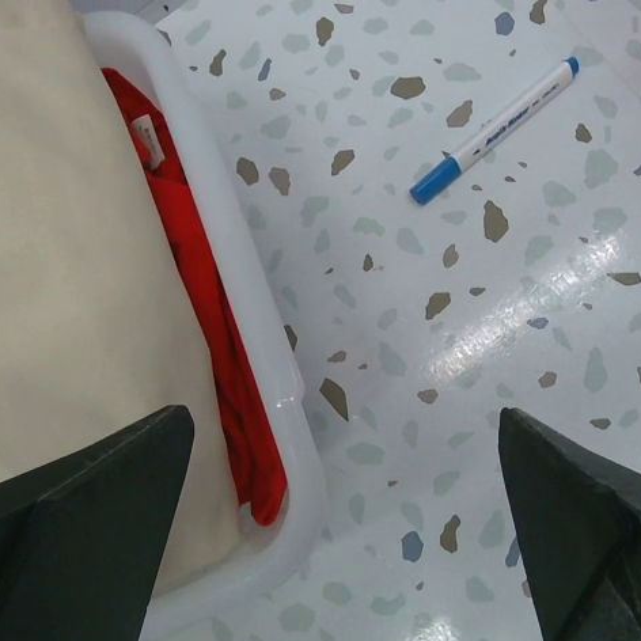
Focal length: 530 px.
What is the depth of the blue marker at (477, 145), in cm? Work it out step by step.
Real size ≈ 12.4 cm
Endpoints: (415, 198), (577, 62)
Apparent size = √((577 − 415)² + (198 − 62)²) = 212 px
Distance from the camera = focal length × real size ÷ apparent size = 530 × 12.4 ÷ 212 = 31.0 cm
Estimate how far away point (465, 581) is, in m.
0.280
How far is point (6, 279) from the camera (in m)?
0.188
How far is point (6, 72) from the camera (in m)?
0.196
